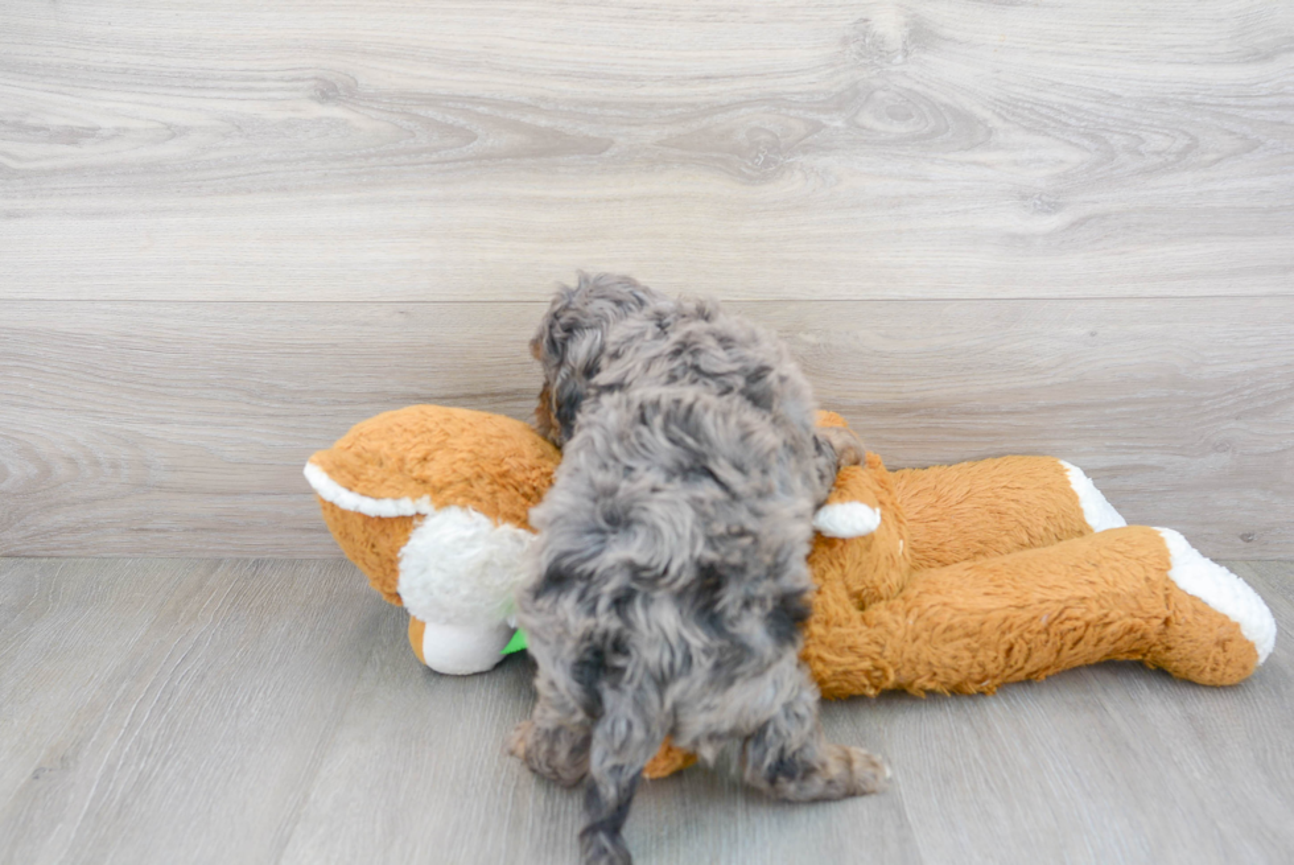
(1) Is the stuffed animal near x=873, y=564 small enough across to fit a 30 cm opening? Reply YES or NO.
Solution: YES
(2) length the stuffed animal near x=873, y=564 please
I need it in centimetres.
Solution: 58.0 cm
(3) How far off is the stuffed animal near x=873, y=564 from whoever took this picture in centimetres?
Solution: 67.3 cm
